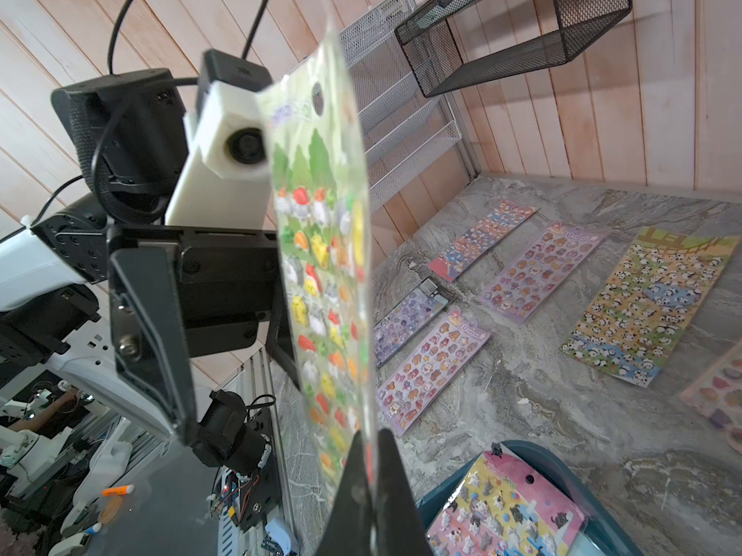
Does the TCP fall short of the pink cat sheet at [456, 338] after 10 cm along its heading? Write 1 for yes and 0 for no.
1
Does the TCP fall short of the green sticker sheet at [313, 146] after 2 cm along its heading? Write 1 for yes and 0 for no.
1
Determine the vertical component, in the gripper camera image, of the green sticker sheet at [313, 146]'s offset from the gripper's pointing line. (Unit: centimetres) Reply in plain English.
Move 7.5 cm up.
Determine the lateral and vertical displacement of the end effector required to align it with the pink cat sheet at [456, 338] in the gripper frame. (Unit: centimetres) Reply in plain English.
Go 12.7 cm right and 24.0 cm down.
